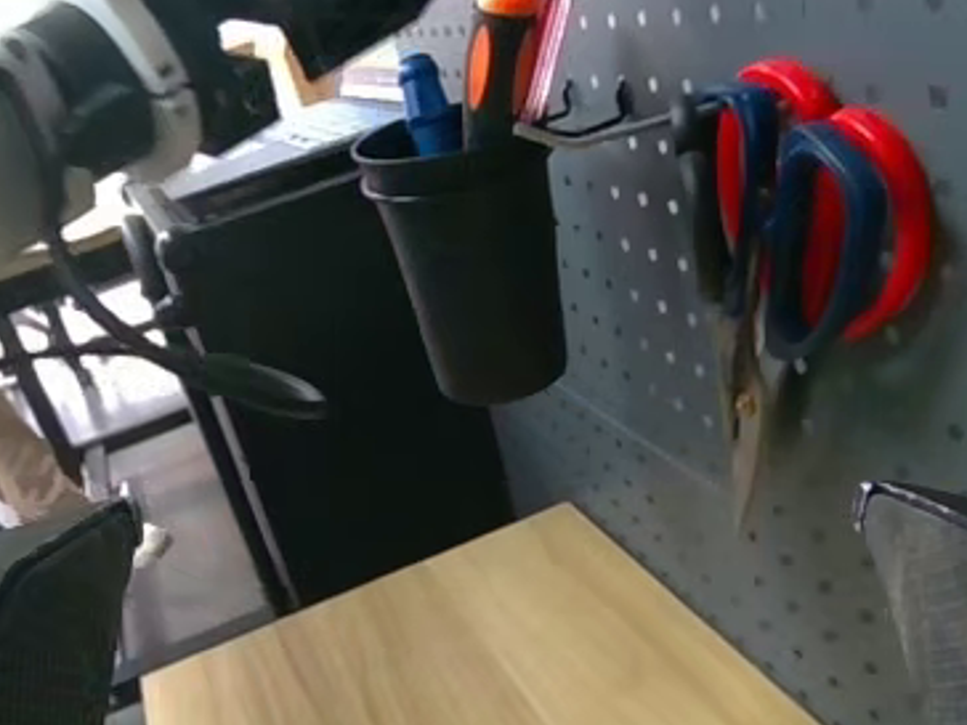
The camera sees the screwdriver at (506, 11) at a depth of 37.6 cm.
The black cup measures 6.4 cm across.
In camera coordinates, the black cup has a depth of 40.3 cm.
